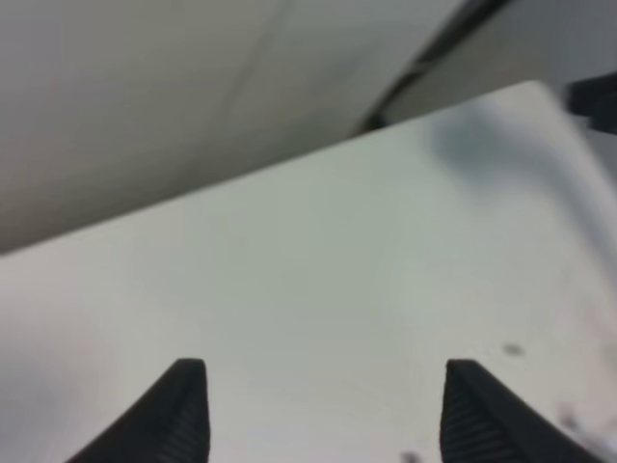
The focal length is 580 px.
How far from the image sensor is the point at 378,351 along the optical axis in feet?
1.354

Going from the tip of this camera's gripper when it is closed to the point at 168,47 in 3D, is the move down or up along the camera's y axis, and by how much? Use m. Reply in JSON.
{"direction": "up", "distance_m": 0.161}

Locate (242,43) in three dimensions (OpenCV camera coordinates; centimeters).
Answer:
(-5.5, -14.8, 45.4)

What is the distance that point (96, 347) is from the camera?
28.4 centimetres

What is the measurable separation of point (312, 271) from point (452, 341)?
147 millimetres

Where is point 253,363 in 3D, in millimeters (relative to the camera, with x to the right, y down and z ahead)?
(-35, 74, 338)

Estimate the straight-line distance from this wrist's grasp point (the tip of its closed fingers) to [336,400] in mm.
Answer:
255

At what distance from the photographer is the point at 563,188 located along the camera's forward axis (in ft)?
2.601

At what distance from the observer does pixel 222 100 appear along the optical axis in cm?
52.1

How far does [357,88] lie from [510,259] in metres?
0.263

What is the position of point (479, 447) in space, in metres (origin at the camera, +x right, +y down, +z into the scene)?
(0.028, 0.035, 0.099)

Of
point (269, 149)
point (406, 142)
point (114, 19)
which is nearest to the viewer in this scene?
point (114, 19)

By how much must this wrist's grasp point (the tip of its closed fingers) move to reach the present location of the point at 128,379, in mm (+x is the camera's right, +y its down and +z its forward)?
(-94, 40, 163)

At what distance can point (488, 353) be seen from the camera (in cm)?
50.1

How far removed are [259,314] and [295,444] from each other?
77 mm

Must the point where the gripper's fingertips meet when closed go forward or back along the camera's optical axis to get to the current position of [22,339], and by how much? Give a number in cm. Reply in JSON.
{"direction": "forward", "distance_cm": 14.0}

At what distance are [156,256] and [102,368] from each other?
0.232 feet

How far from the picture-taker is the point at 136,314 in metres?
0.304

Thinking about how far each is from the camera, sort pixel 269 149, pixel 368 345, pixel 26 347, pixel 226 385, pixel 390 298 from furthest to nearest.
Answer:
pixel 269 149, pixel 390 298, pixel 368 345, pixel 226 385, pixel 26 347

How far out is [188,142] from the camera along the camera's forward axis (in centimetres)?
55.8

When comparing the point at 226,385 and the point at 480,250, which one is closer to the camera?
the point at 226,385

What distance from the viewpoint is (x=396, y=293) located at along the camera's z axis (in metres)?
0.454

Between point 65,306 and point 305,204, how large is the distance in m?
0.192

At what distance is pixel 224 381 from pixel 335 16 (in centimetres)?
32.5

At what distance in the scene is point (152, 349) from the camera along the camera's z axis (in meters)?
0.302

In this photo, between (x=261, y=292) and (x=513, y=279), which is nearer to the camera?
(x=261, y=292)

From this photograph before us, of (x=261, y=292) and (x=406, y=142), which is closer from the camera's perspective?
(x=261, y=292)
